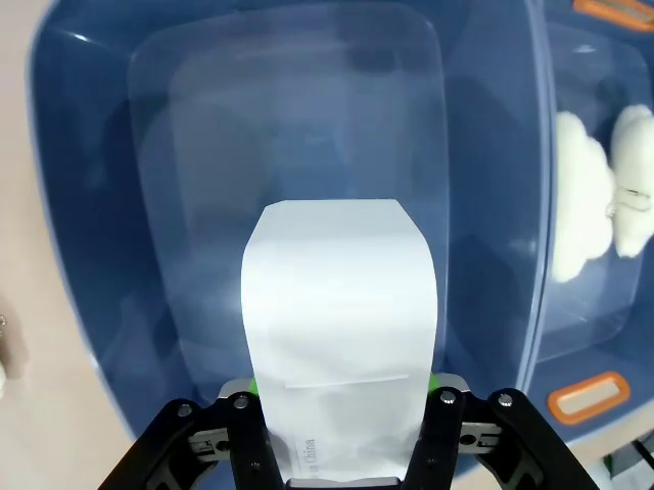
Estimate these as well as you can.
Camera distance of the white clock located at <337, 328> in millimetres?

84

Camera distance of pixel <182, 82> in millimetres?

183

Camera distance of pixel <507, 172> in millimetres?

149

